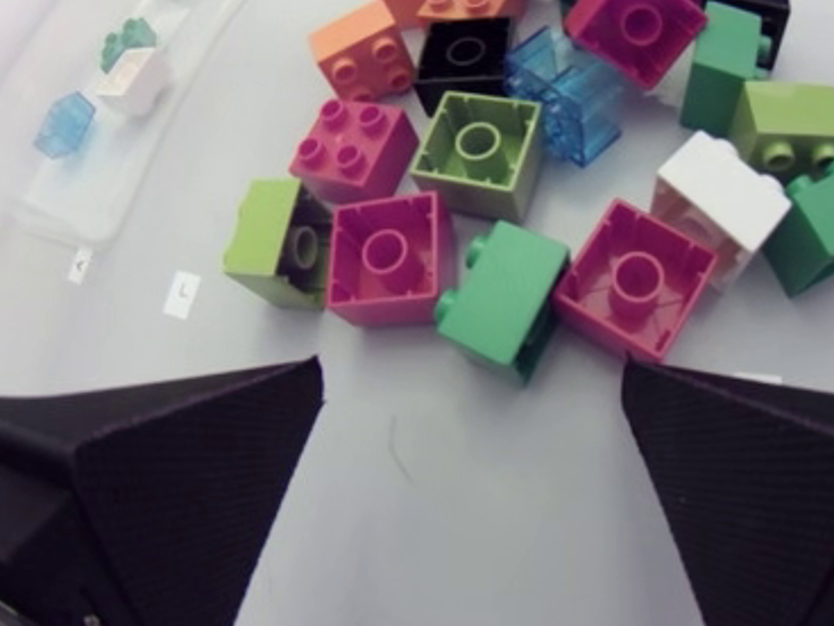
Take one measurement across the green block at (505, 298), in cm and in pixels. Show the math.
Actual size ≈ 3.2 cm
Endpoints: (476, 356), (538, 235)
Size in pixels = √((538 - 476)² + (356 - 235)²) = 136 px
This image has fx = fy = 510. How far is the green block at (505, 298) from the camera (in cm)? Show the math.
Depth = focal length × actual size / size in pixels = 510 × 3.2 / 136 = 12.0 cm
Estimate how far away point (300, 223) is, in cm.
15.4
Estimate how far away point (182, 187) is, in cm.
20.2
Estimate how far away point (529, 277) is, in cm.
11.7
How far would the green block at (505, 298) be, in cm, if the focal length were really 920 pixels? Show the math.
Depth = focal length × actual size / size in pixels = 920 × 3.2 / 136 = 21.6 cm
